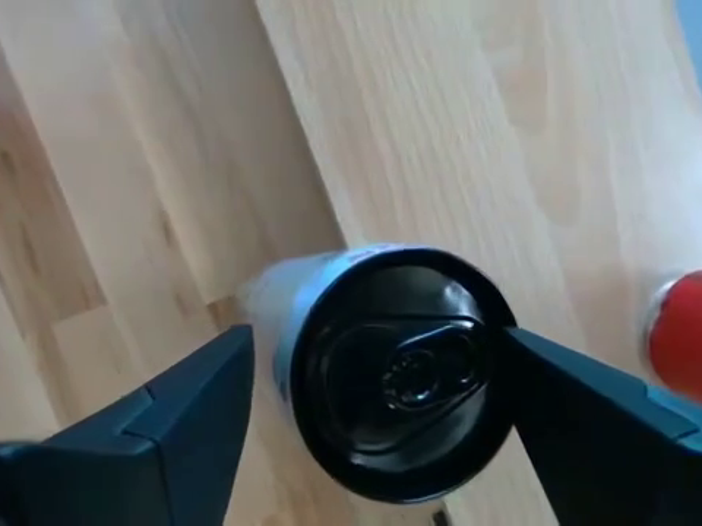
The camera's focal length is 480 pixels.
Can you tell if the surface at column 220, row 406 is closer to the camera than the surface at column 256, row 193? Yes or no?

yes

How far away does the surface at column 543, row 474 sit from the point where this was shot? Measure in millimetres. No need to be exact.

88 mm

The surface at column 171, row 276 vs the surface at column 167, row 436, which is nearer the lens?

the surface at column 167, row 436

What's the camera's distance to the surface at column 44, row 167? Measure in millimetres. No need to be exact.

224 mm

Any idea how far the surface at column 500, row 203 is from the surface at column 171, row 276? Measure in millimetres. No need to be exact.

163 mm

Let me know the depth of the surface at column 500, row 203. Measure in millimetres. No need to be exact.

215 mm

